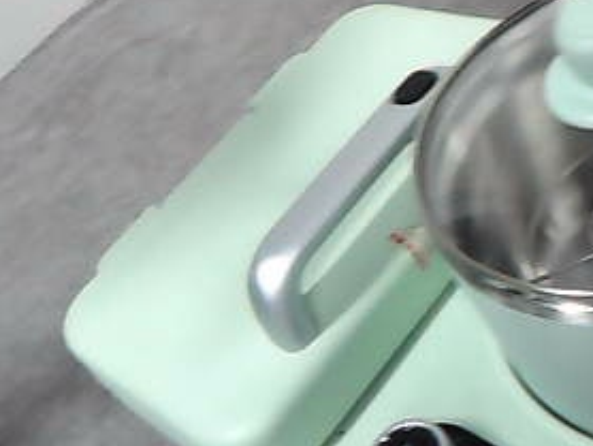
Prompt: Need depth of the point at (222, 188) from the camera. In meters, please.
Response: The depth is 0.484m.

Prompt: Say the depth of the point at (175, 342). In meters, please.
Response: It's roughly 0.425m from the lens.

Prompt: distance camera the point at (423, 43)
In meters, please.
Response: Depth: 0.486m.

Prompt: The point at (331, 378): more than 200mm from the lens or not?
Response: yep

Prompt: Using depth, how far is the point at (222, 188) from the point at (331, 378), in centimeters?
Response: That's roughly 13.6cm.

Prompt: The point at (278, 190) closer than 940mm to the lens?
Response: yep

